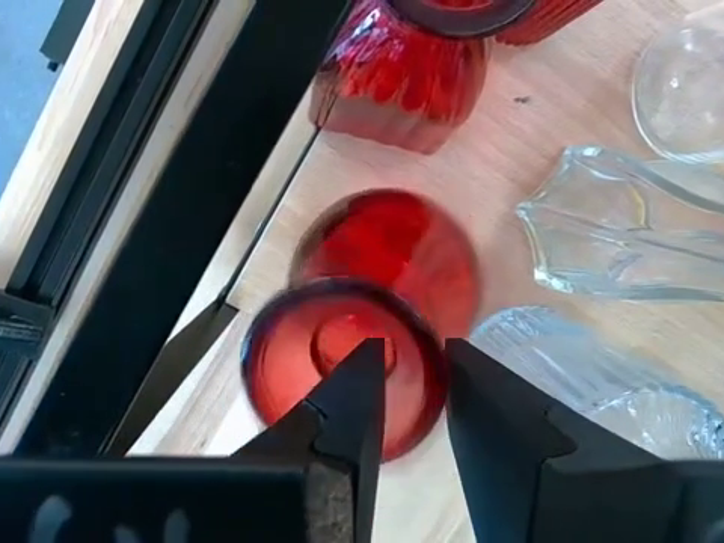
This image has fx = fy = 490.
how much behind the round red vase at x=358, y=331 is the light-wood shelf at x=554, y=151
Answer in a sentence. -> Measured from the camera, the light-wood shelf at x=554, y=151 sits behind the round red vase at x=358, y=331 by 3.7 inches.
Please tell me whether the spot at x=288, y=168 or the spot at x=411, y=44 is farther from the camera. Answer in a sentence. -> Between the spot at x=288, y=168 and the spot at x=411, y=44, the one lying at greater depth is the spot at x=288, y=168.
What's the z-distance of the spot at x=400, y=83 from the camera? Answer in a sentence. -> The spot at x=400, y=83 has a depth from the camera of 4.9 inches.
